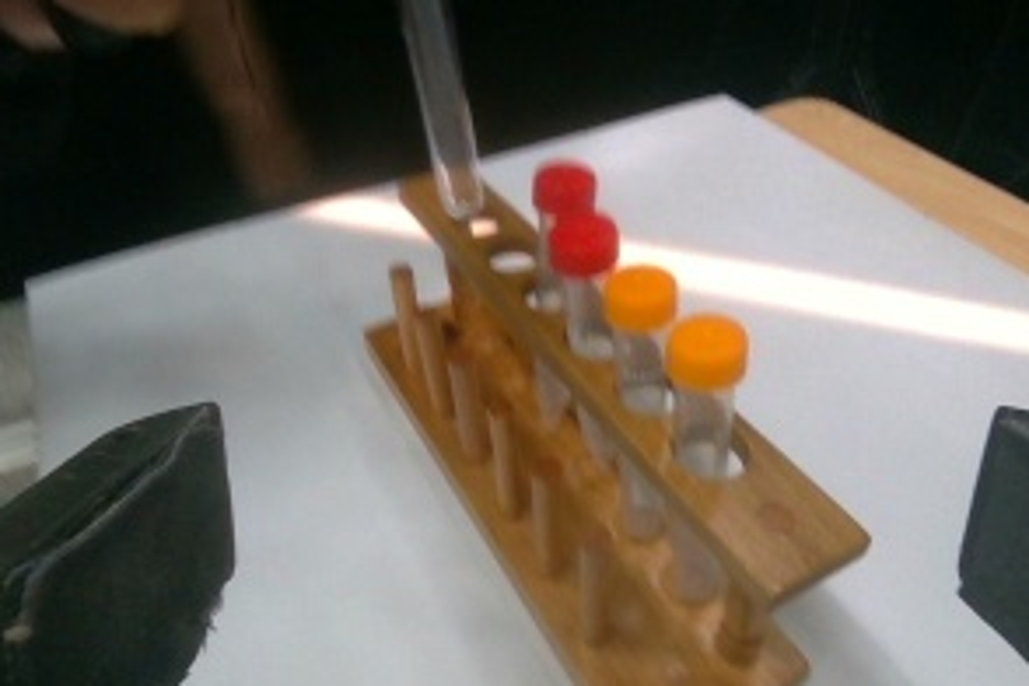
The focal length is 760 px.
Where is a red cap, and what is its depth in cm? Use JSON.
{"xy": [582, 236], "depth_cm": 22.1}
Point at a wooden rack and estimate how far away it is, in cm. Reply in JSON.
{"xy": [673, 663], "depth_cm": 24.9}
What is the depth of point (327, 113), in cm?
121.4
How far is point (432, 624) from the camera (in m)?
0.280
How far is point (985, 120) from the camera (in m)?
1.339
